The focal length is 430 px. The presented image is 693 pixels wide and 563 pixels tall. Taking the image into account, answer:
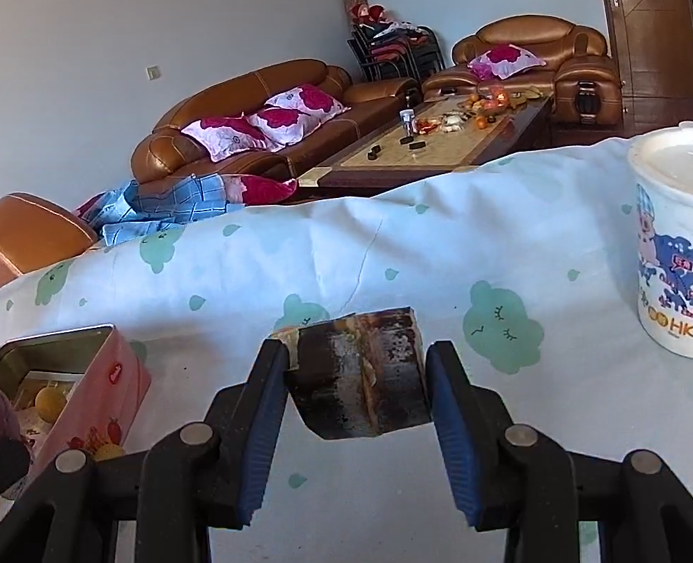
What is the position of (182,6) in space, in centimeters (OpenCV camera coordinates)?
(-121.2, -195.2, 249.1)

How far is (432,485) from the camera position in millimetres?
169

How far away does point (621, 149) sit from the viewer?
25.7 centimetres

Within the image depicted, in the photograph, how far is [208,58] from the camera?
2772mm

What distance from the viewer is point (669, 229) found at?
15.0 cm

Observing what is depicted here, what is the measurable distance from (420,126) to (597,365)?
5.924 ft

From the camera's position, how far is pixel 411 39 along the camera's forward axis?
135.45 inches

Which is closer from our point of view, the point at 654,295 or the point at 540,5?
the point at 654,295

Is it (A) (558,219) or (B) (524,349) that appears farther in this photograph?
(A) (558,219)

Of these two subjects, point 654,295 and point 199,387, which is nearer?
point 654,295

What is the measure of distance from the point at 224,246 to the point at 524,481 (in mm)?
274

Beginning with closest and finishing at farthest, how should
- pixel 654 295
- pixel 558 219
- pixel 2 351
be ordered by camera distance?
1. pixel 654 295
2. pixel 558 219
3. pixel 2 351

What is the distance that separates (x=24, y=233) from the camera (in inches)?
41.57

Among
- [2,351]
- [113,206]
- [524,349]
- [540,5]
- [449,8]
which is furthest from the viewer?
[449,8]

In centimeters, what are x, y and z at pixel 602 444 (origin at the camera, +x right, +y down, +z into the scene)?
(11.1, 7.4, 15.6)

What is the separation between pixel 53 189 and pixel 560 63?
12.011 ft

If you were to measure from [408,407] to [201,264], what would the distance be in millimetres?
236

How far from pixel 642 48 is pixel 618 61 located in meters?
0.287

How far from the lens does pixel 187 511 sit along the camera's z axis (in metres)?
0.061

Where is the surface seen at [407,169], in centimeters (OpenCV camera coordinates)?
(21.0, -38.2, 143.9)

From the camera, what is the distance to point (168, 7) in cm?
241.0

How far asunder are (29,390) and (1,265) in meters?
1.091

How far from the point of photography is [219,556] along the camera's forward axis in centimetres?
15.9
